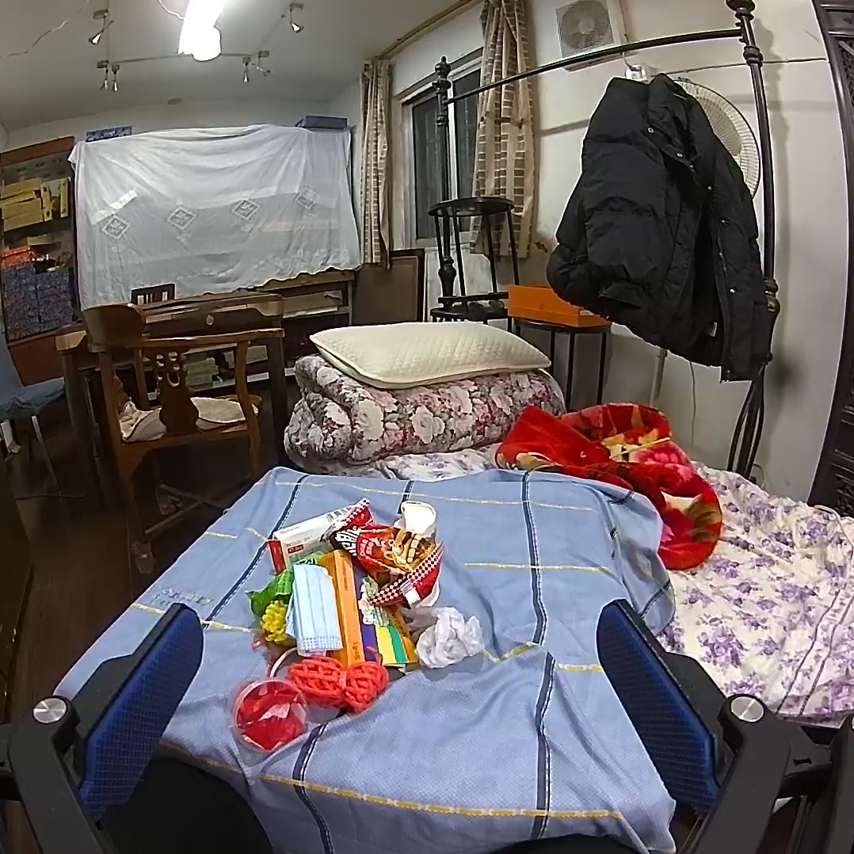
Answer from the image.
> I'd like to know the width of the blue face mask.
Just about 3.9 centimeters.
> Range to the blue checked cloth?
The blue checked cloth sits about 31.6 centimeters away.
> i need the depth for the crumpled white tissue
About 35.2 centimeters.
> Estimate, in the real 3D scene, the distance from the blue face mask at pixel x=312, y=618 to the snack wrapper at pixel x=400, y=549.
Close to 9.6 centimeters.
> The snack wrapper or the blue face mask, which one's closer?
Should be the blue face mask.
